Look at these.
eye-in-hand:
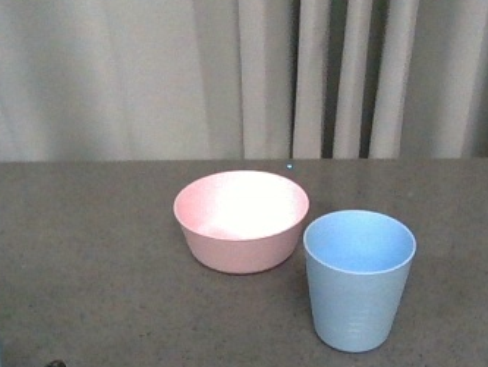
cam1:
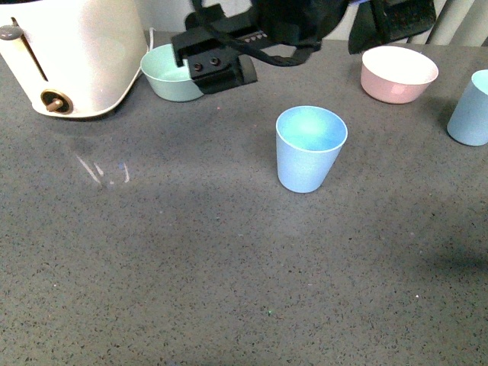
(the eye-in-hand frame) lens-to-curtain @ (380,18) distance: 63.0cm
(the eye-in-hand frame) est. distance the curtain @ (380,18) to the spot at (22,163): 44.5cm
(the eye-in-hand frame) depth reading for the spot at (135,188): 64.7cm
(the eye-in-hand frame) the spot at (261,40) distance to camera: 61.6cm
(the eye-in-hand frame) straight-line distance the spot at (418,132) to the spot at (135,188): 33.8cm
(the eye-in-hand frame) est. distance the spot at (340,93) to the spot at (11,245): 38.0cm
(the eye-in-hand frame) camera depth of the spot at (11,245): 55.7cm
